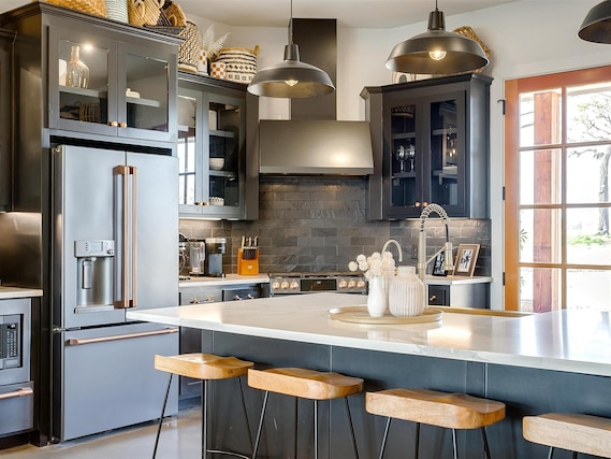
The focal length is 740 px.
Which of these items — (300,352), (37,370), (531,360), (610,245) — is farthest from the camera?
(610,245)

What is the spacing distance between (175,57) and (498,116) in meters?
2.49

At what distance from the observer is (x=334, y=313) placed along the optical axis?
10.3ft

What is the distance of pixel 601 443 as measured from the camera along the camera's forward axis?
82.0 inches

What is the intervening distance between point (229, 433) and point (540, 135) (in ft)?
11.0

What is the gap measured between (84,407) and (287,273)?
78.9 inches

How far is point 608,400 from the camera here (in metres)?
2.37

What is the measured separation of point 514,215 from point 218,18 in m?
2.86

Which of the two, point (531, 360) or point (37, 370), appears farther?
point (37, 370)

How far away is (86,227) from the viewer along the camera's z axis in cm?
441

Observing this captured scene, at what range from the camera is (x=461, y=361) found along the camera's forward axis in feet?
8.86

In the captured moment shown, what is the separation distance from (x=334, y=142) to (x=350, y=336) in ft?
11.6

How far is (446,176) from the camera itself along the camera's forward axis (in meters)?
5.72

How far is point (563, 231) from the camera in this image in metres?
5.37

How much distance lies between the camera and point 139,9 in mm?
4977

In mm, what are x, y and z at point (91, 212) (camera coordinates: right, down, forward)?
(-1285, -103, 4442)

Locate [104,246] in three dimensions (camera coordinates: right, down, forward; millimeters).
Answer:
(-1221, 105, 4494)

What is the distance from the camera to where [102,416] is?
14.6 feet

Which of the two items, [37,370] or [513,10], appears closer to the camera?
[37,370]

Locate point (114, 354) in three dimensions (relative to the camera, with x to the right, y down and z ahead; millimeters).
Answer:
(-1175, 766, 4542)

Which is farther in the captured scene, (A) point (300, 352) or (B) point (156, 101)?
(B) point (156, 101)

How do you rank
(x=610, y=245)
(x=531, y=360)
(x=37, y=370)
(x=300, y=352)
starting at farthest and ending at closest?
1. (x=610, y=245)
2. (x=37, y=370)
3. (x=300, y=352)
4. (x=531, y=360)

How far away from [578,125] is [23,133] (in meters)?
3.74
